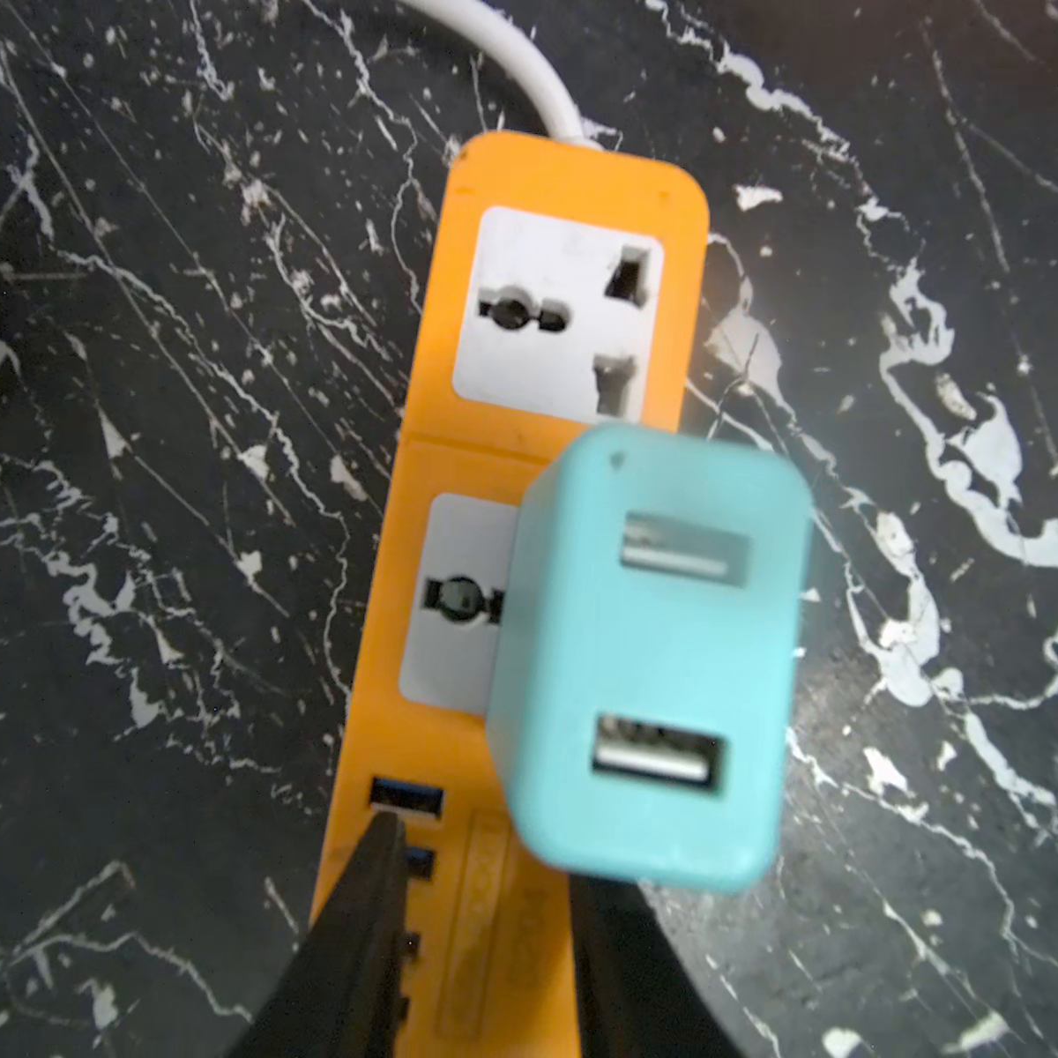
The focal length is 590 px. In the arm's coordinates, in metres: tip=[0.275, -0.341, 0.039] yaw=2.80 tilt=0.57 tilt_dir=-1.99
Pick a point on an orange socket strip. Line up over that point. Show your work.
Orange socket strip: at (489, 975)
Where the gripper would land: (494, 854)
Error right in the picture ~ -0.001 m
Error up in the picture ~ -0.015 m
Picture right, in the arm's axes = (cos(yaw), sin(yaw)) = (cos(2.80), sin(2.80)) = (-0.942, 0.335)
Picture up, in the arm's axes = (-sin(yaw), cos(yaw)) = (-0.335, -0.942)
Move = error right * picture right + error up * picture up = -0.001 * (-0.942, 0.335) + (-0.015) * (-0.335, -0.942) = (0.006, 0.014) m
Goal = tip + move = (0.275, -0.341) + (0.006, 0.014) = (0.281, -0.327) m
Distance to move = sqrt(0.006**2 + 0.014**2) = 0.015 m
Lined up before moving (within 0.02 m)? 0.015 < 0.02, so yes
